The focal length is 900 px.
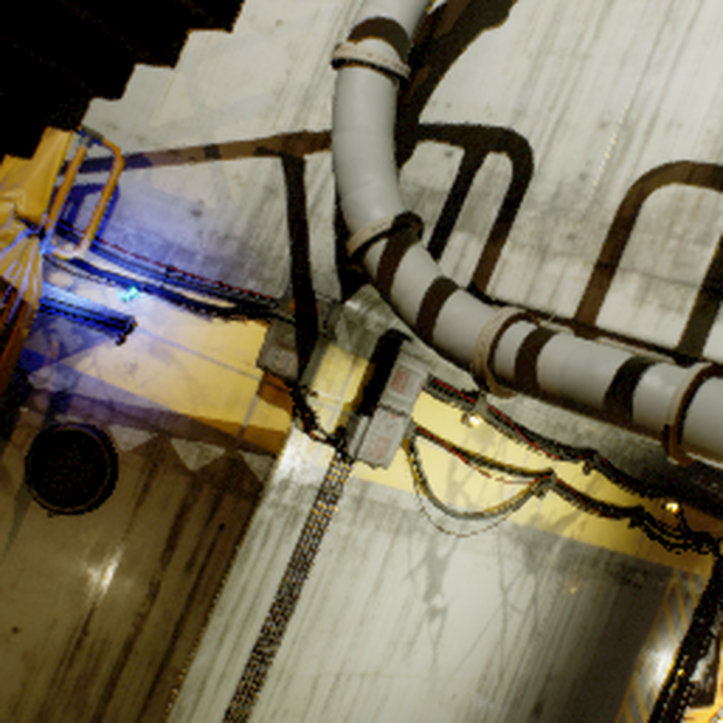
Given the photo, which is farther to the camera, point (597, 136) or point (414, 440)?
point (414, 440)

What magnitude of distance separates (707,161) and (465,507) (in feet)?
17.7

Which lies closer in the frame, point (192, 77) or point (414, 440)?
point (192, 77)

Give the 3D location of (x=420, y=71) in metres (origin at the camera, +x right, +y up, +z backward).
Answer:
(0.57, 2.66, -8.29)

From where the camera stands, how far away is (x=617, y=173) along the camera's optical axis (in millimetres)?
6610

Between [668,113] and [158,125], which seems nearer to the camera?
[668,113]

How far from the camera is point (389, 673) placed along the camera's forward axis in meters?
10.2

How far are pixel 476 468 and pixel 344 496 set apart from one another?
1873 millimetres

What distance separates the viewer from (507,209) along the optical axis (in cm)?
718

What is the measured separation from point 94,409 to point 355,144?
136 inches

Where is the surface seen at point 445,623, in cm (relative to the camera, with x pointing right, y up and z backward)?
(105, -315, -1076)

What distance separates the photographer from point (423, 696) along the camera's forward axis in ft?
35.6

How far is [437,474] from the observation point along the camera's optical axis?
9.86 m

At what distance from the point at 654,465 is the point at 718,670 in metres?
7.80

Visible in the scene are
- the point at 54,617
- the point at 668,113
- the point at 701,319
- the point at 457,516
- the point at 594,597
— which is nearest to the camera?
the point at 701,319

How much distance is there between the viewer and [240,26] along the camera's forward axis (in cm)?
855

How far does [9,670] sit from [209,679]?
1.75m

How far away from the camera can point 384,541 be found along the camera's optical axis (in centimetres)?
953

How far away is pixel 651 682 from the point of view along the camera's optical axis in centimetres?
1597

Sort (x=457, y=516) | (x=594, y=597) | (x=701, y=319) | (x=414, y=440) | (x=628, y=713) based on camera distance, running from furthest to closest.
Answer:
(x=628, y=713), (x=594, y=597), (x=457, y=516), (x=414, y=440), (x=701, y=319)

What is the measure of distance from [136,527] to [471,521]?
4.03 meters

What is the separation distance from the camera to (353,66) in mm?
7120

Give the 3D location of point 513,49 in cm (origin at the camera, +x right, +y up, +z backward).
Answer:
(133, 267, -764)
